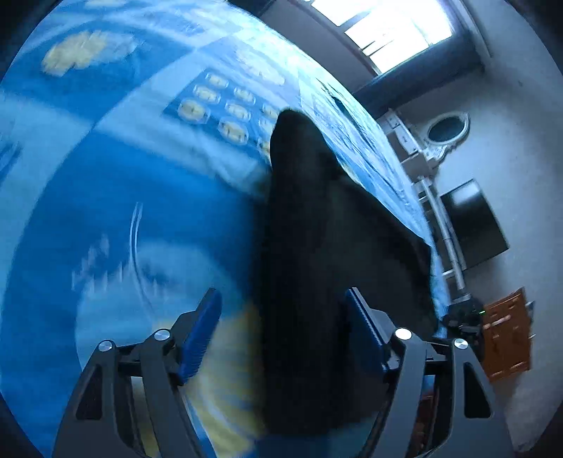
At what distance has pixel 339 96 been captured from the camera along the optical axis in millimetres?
819

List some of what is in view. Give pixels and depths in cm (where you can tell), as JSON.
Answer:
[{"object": "window", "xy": [387, 31]}, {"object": "oval mirror", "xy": [447, 130]}, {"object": "dark screen", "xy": [472, 221]}, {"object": "blue patterned bedspread", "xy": [105, 175], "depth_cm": 9.8}]

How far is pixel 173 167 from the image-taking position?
0.452 feet

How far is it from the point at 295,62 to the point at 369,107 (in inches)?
102.39

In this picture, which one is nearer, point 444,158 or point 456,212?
point 456,212

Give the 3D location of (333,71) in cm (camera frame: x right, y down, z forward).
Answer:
(71.0, -226.8, 229.2)

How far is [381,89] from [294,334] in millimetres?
3351

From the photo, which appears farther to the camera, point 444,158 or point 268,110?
point 444,158

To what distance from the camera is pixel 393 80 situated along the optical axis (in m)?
2.140

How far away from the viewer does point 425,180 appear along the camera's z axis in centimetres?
198.5

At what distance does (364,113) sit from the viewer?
1162 mm

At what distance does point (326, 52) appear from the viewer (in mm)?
2056

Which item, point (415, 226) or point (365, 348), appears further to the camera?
point (415, 226)

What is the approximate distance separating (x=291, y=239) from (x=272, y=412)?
109 millimetres

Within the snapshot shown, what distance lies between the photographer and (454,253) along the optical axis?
1449mm

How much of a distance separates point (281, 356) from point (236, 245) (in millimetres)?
80

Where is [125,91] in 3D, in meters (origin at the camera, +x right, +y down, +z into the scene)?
(-0.145, -0.134, 0.125)

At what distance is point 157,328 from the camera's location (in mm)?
91
